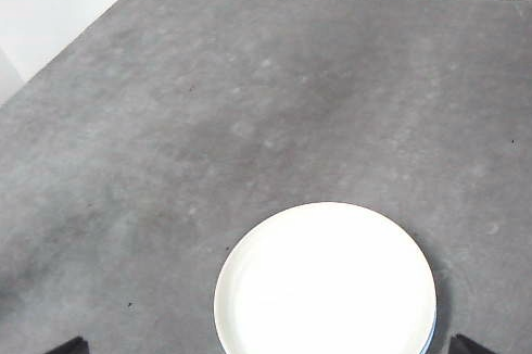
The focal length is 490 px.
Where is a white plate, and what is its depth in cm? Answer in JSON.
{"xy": [326, 295], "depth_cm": 48.1}
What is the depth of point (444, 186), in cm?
53.5
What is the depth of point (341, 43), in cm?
73.6
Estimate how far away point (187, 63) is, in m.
0.80
